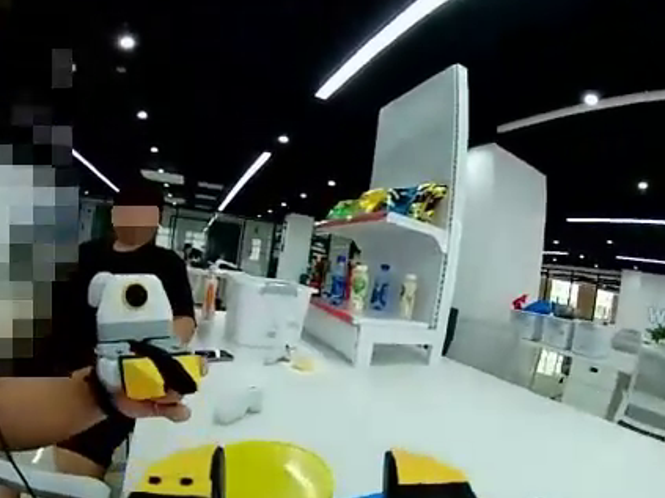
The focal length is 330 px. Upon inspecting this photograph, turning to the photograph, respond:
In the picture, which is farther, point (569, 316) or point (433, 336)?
point (569, 316)

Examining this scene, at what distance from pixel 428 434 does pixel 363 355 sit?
48.6cm

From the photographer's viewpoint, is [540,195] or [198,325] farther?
[540,195]

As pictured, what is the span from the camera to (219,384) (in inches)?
28.19

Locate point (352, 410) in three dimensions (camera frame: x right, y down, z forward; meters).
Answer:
(0.051, 0.367, 0.693)

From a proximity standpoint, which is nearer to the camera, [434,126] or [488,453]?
[488,453]

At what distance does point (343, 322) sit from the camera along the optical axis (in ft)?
3.87

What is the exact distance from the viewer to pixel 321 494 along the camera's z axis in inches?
4.97

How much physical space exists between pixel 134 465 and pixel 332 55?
301.0cm

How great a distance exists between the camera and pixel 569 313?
211.8 cm

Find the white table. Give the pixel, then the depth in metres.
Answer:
(547,456), 0.488 metres

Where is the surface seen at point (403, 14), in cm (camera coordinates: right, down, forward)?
(42.0, -136.2, 153.3)

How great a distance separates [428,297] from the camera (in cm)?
126.2

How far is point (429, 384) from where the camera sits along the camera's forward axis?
957mm

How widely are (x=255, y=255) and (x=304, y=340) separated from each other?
4.65 m

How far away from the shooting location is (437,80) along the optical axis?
141.1 cm

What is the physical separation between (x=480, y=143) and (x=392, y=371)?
296.0cm

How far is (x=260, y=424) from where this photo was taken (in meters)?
0.56
